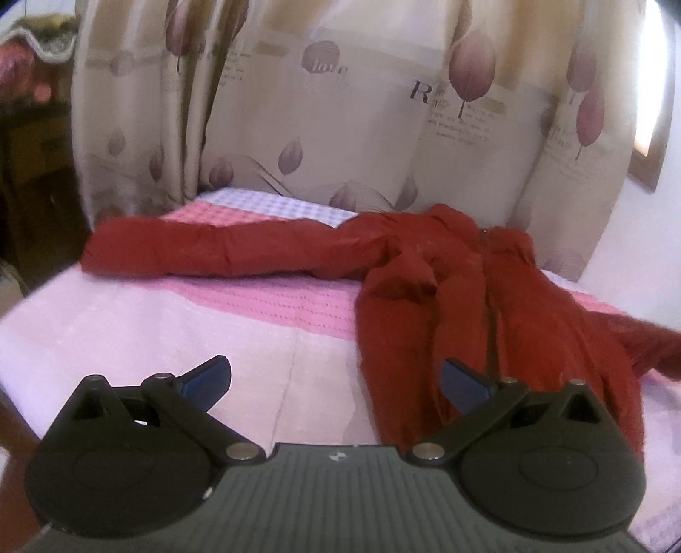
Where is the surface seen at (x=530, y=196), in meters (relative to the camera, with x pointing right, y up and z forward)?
(0.391, 0.183, 0.553)

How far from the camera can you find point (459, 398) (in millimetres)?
106

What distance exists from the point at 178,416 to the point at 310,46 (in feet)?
2.19

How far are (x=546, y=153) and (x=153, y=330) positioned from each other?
0.70 metres

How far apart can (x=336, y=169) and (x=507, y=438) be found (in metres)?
0.65

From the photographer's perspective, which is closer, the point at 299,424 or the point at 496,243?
the point at 299,424

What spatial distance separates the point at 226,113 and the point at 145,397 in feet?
2.08

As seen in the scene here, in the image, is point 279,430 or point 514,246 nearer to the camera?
point 279,430

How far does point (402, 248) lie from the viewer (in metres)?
0.41

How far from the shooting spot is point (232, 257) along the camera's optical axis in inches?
14.58

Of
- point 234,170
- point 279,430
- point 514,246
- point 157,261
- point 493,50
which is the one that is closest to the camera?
point 279,430

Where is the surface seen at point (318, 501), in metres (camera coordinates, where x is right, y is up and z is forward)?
(-0.004, -0.038, 0.047)

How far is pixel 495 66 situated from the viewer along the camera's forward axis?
1.367ft

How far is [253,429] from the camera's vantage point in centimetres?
21.5

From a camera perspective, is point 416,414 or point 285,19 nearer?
point 416,414

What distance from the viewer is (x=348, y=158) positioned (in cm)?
62.4

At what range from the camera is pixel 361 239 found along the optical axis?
0.43 metres

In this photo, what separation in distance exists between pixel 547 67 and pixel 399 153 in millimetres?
369

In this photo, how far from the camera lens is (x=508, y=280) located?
0.46 meters

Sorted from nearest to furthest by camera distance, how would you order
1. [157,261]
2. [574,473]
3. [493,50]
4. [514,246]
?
[574,473] → [157,261] → [493,50] → [514,246]

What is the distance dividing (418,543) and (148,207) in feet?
3.06

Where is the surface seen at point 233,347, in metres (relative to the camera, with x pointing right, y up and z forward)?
(-0.100, -0.058, 0.284)

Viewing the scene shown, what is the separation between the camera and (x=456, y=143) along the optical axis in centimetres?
52.7
